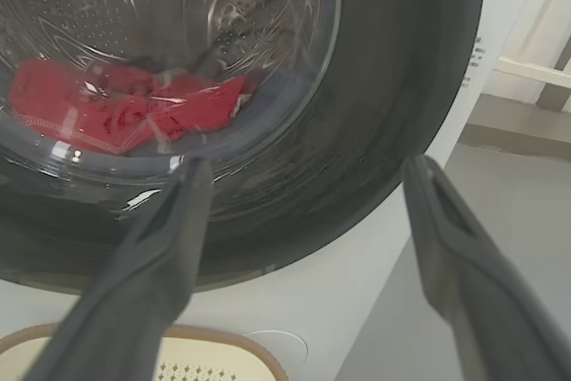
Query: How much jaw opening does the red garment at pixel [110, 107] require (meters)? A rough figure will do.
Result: Around 0.08 meters
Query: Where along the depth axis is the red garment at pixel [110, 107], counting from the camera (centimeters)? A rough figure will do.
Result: Around 44 centimeters
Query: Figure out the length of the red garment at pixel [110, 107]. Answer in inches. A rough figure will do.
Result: Around 7 inches
